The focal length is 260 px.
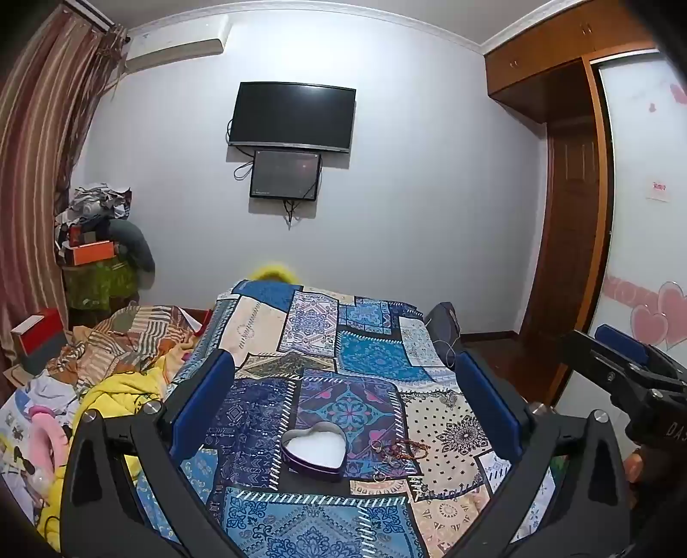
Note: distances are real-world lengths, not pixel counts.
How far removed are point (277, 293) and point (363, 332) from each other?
336 mm

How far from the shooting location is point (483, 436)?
0.350 metres

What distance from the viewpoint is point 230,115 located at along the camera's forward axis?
52.36 inches

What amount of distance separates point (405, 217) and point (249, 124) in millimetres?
1148

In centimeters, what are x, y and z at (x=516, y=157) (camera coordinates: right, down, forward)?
(141.8, -98.3, 166.9)

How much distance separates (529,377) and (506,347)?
0.437m

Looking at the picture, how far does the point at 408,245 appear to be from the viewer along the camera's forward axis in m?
1.715

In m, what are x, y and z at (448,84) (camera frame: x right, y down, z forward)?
(0.763, -1.418, 1.452)

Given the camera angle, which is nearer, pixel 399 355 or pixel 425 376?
pixel 425 376

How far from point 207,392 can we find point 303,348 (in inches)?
26.74

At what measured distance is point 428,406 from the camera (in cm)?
46.3

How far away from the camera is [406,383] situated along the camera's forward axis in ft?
1.980

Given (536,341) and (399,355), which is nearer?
(399,355)

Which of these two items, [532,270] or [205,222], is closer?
[205,222]

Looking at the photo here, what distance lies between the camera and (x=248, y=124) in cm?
130.5

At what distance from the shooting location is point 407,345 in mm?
864

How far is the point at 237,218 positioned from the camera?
4.953ft
